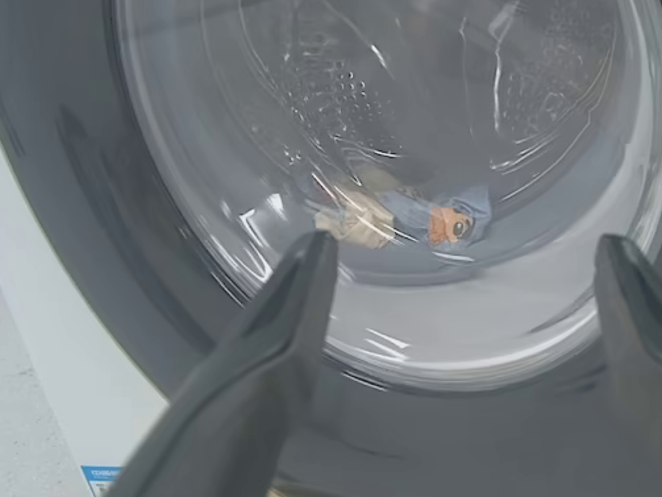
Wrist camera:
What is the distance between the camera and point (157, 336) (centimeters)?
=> About 45.0 centimetres
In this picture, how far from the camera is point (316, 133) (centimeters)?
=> About 43.5 centimetres
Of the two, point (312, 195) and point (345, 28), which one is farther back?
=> Point (312, 195)
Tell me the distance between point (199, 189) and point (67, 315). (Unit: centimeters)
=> About 14.8 centimetres
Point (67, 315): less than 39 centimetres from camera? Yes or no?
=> No
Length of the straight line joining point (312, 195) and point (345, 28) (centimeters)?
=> About 11.9 centimetres
